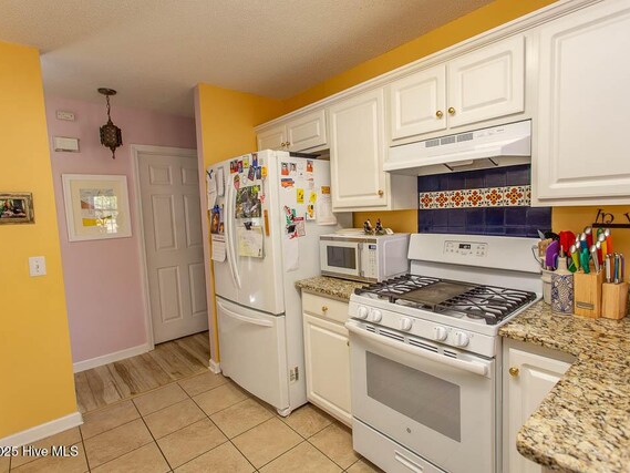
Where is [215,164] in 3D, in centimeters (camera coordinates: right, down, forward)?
(-75, -54, 261)

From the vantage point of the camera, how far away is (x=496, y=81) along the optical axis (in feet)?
4.81

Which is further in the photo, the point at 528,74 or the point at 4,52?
the point at 4,52

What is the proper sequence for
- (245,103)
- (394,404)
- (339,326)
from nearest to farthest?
1. (394,404)
2. (339,326)
3. (245,103)

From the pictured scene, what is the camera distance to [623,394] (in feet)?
2.61

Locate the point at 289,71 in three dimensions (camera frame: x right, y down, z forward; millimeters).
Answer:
(-189, -1250, 2601)

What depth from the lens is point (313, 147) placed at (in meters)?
2.43

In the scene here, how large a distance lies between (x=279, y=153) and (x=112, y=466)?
1999mm

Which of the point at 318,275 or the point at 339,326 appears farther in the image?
the point at 318,275

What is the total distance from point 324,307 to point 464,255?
0.85m

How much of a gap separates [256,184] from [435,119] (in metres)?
1.12

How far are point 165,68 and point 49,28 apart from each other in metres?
0.67

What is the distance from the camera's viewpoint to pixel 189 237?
12.5 feet

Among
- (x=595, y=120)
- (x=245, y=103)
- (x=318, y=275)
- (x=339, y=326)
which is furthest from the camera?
(x=245, y=103)

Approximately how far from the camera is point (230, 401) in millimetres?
2509

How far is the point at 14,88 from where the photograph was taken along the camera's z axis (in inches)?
82.9

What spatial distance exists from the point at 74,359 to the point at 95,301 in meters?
0.52

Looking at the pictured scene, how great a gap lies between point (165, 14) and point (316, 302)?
1789 mm

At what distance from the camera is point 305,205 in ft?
7.45

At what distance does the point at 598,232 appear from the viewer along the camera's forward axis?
1370 millimetres

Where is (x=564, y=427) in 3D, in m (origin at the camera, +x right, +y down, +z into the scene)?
(0.53, 0.40, 0.70)

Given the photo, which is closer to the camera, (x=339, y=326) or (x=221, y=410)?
(x=339, y=326)

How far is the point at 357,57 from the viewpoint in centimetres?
241
